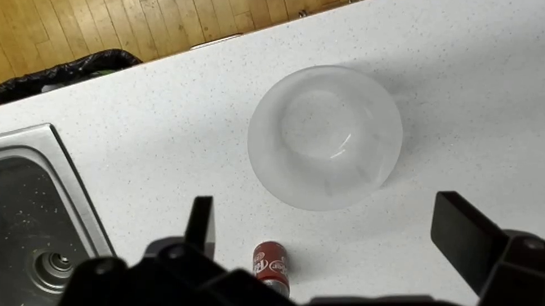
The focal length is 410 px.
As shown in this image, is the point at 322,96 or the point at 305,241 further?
the point at 305,241

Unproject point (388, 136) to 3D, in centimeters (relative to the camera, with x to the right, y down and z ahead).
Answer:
(15.3, -2.1, 55.1)

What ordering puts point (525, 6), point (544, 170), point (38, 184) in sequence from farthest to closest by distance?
point (38, 184) > point (544, 170) > point (525, 6)

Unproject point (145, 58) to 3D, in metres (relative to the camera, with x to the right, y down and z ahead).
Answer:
(-0.446, -0.330, 1.409)

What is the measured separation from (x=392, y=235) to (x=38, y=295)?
29.98 inches

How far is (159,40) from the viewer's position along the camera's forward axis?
139.0 cm

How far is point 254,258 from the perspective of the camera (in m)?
0.656

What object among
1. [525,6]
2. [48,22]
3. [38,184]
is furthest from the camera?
[48,22]

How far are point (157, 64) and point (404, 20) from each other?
1.138ft

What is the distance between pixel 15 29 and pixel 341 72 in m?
1.322

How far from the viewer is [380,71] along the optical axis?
590 millimetres

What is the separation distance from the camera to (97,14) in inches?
53.14

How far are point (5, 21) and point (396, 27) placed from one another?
4.448ft

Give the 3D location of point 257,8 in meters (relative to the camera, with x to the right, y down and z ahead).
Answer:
(-0.052, -0.481, 1.365)

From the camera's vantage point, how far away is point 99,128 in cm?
60.8

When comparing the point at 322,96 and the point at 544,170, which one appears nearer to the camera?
the point at 322,96

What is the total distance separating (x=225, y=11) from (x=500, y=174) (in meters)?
1.012

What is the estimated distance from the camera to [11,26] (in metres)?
1.352

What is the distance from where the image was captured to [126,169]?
0.632m

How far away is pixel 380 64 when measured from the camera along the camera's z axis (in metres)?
0.587

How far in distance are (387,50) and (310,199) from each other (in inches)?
9.20

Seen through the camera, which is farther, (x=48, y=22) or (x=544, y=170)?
(x=48, y=22)

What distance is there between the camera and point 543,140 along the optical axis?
63.3 cm
